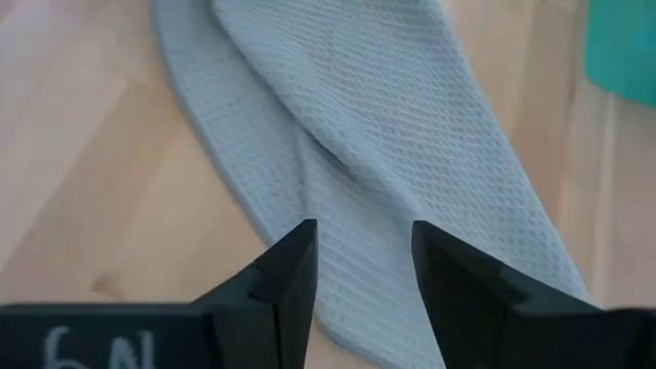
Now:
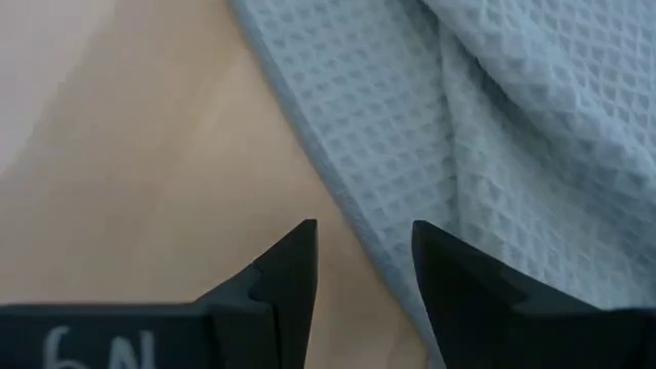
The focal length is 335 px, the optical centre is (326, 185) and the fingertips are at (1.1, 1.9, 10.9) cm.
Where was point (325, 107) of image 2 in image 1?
[232, 155]
